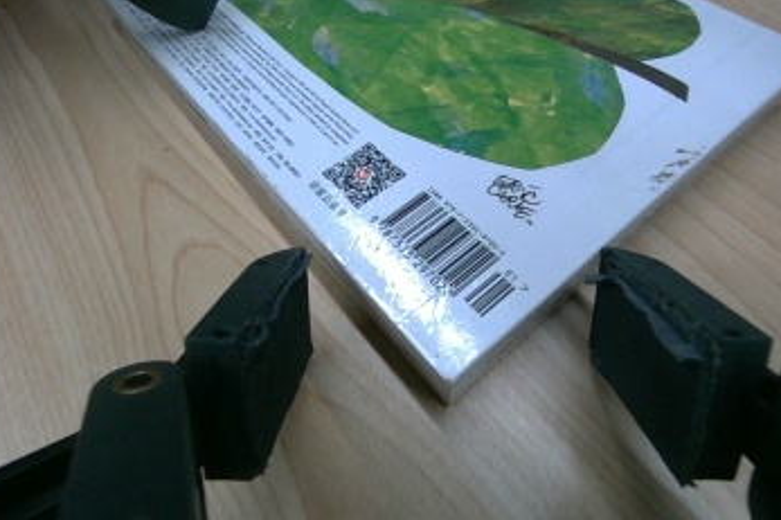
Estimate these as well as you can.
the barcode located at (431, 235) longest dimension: 0.019 m
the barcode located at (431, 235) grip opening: 0.011 m
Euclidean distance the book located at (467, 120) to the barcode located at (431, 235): 0.029 m
